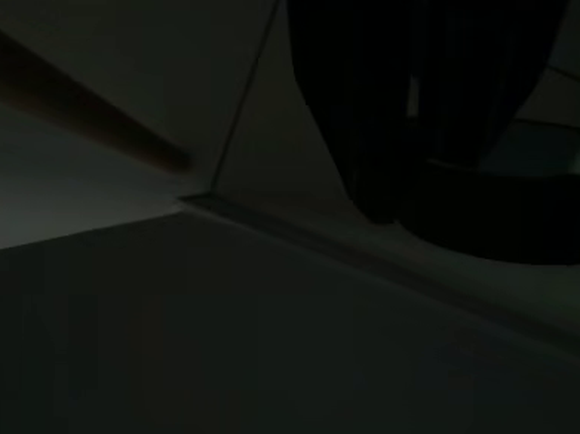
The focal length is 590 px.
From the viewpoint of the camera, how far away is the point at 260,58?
0.636m

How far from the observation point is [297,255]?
50.2 cm

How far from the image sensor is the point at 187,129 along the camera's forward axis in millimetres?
658

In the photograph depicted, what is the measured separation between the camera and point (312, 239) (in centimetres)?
61.3

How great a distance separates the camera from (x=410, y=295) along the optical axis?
0.503m

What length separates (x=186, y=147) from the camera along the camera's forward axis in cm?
66.1

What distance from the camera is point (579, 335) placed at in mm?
600

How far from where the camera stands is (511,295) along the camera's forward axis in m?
0.597
